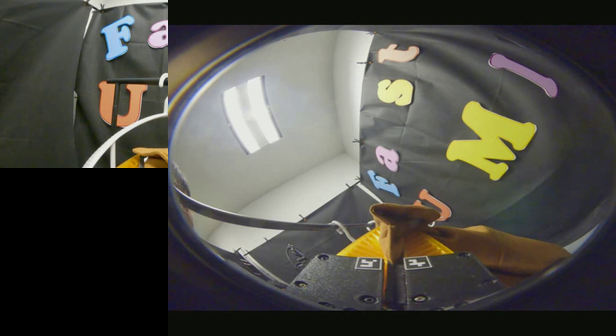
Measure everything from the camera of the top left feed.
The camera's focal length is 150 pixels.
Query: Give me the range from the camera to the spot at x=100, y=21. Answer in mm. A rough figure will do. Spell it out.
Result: nine hundred sixty-seven millimetres
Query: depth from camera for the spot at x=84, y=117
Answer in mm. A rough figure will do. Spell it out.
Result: nine hundred eighteen millimetres
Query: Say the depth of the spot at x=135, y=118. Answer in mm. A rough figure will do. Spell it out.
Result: six hundred sixty-one millimetres
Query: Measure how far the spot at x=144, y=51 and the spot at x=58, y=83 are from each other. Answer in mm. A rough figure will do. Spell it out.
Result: five hundred twenty-eight millimetres
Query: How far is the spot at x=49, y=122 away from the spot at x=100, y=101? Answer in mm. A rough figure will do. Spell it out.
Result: three hundred forty-one millimetres
